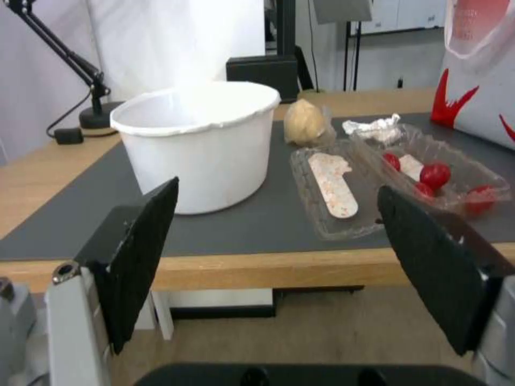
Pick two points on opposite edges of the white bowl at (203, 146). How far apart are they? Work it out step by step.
Physical span ~ 18.1 cm
Opposite edges: (130, 161), (271, 133)
Span in the image = sqrt((271 - 130)**2 + (161 - 133)**2) = 144 px
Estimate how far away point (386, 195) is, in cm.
11.8
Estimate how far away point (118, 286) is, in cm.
7.8
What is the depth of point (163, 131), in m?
0.27
